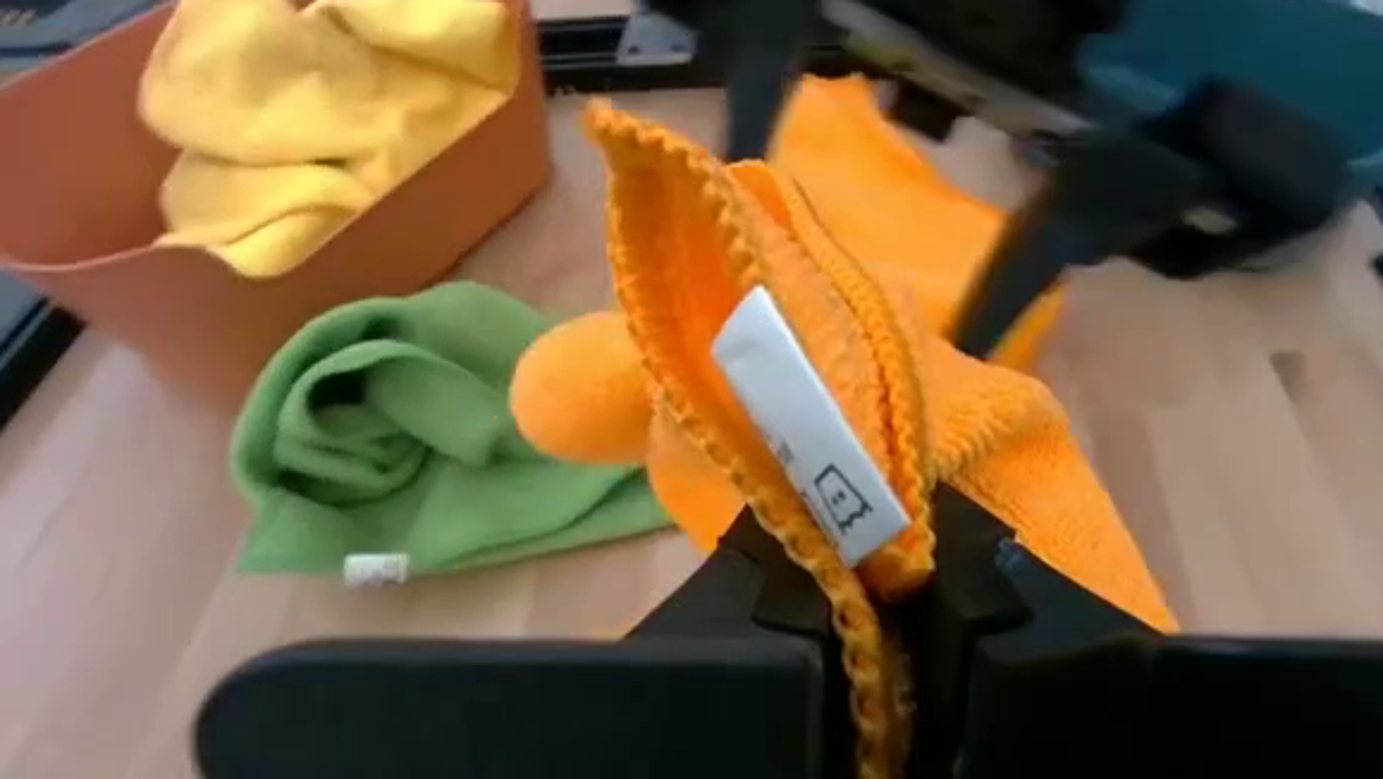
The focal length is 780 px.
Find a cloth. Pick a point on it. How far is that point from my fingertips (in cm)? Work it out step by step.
Where the fingertips would meet: at (843, 492), depth: about 11.0 cm
Cloth: at (385, 457), depth: about 32.5 cm
Ahead = object depth - fingertip depth = 32.5 - 11.0 = 21.5 cm
Right of the fingertips: about -17.2 cm
Down from the fingertips: about 2.3 cm
Total distance = sqrt(ahead^2 + right^2 + down^2) = sqrt(21.5^2 + (-17.2)^2 + 2.3^2) = 27.6 cm
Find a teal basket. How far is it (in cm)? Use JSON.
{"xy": [1377, 75], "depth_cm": 39.5}
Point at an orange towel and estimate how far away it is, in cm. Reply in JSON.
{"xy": [724, 230], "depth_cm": 8.5}
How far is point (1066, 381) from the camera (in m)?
0.36
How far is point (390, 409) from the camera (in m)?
0.32
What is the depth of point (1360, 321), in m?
0.37
